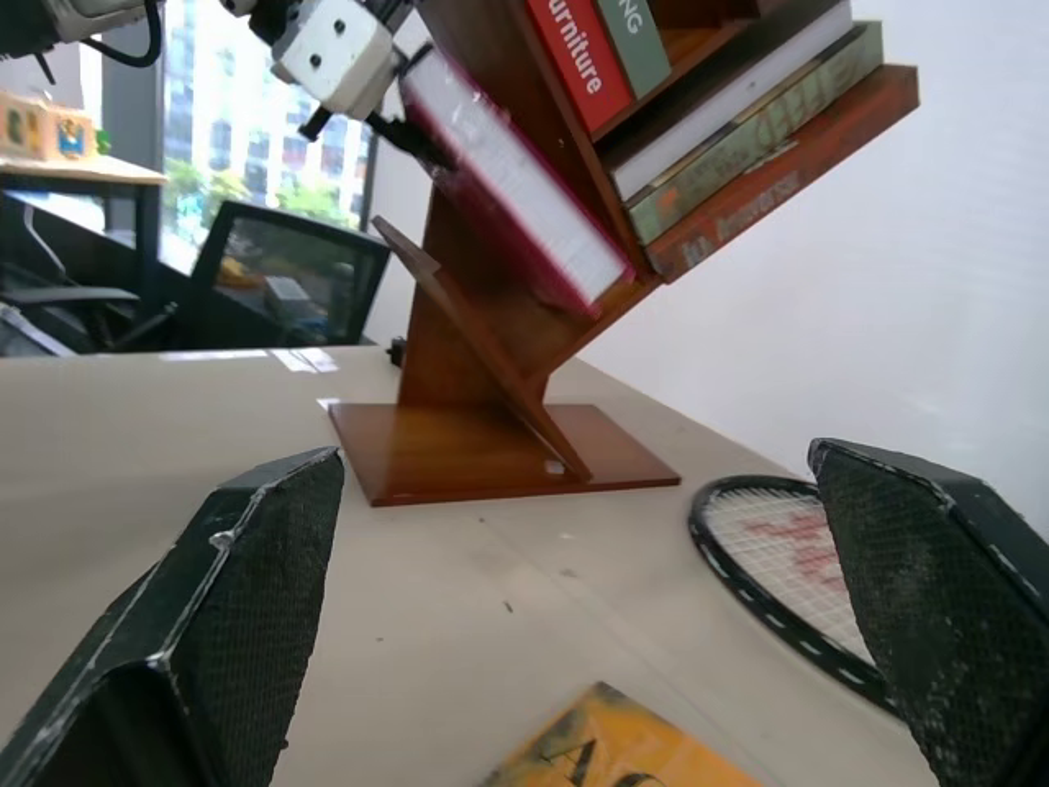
- Estimate depth: the book near (x=882, y=99). Answer in centimetres. Leave out the unit.
= 45.3
- Can u tell how long the book near (x=882, y=99) is
Answer in centimetres. Leave out the unit.
= 22.5
